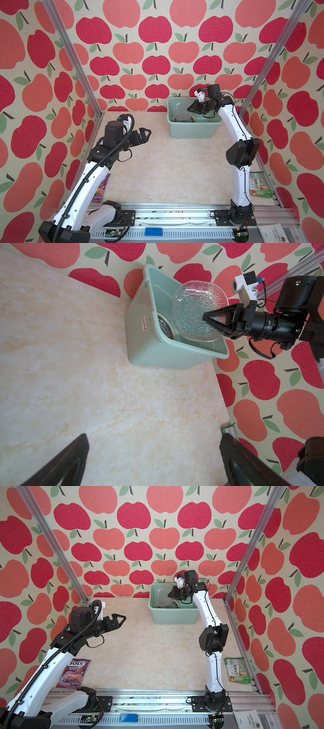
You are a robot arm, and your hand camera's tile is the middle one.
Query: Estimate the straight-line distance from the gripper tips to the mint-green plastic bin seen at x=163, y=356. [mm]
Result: About 345 millimeters from the mint-green plastic bin seen at x=163, y=356.
